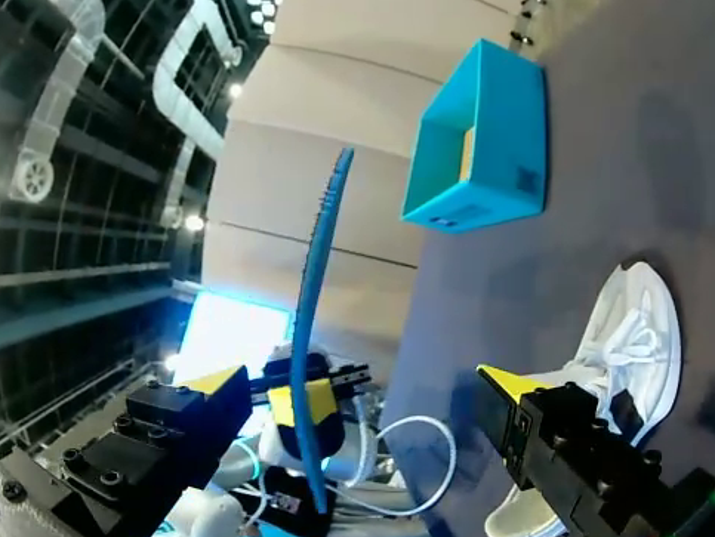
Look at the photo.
[request] distance from camera to point 391,125? Reply in plain English.
[reply] Estimated at 6.1 feet.
[request] Camera-to-point 441,213 range? Reply in plain English.
[reply] 1.9 feet, roughly.
[request] Which is the closer of the two, point 218,42 or point 353,62? Reply in plain English.
[reply] Going with point 353,62.
